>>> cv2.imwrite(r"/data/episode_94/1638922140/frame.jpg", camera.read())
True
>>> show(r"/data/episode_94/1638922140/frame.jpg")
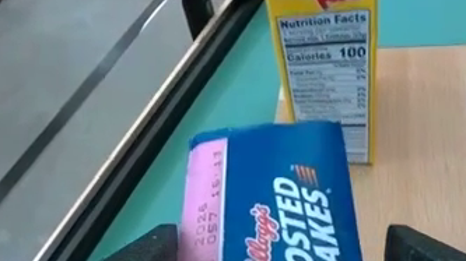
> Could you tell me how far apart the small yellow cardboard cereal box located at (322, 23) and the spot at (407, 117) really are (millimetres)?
108 millimetres
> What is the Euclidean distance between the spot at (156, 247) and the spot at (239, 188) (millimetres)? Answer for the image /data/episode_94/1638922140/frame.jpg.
24 millimetres
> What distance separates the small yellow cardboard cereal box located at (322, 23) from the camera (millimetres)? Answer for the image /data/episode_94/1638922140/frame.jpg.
184 millimetres
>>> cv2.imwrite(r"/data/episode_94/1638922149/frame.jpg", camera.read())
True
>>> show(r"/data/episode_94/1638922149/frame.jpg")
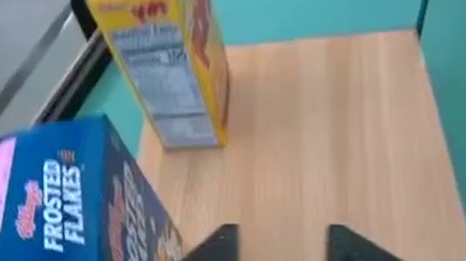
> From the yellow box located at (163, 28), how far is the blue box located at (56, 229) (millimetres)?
122 millimetres
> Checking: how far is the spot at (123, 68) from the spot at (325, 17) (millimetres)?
233 millimetres
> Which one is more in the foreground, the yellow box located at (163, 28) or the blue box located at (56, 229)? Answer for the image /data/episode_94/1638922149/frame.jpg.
the blue box
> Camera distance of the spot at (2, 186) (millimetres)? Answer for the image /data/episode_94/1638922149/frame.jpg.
142 millimetres
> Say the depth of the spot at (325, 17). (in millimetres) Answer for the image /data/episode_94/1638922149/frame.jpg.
417 millimetres
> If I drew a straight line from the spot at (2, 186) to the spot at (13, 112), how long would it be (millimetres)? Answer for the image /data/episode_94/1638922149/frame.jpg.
1776 millimetres
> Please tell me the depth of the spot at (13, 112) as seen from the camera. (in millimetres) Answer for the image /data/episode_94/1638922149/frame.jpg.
1744 millimetres
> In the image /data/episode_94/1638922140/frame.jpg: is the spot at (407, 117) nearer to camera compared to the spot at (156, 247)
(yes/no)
no
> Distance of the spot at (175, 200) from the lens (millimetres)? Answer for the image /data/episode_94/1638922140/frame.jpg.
306 millimetres
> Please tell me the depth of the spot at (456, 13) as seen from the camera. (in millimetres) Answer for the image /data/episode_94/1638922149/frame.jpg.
392 millimetres
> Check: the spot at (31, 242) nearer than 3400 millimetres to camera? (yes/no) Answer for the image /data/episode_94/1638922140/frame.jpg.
yes
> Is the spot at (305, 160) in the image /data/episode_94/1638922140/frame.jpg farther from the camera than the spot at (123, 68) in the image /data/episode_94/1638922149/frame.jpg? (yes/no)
no
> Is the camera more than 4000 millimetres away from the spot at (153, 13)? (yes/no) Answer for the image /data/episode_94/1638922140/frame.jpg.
no
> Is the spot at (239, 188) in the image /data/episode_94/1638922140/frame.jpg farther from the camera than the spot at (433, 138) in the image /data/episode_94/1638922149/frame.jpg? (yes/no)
no
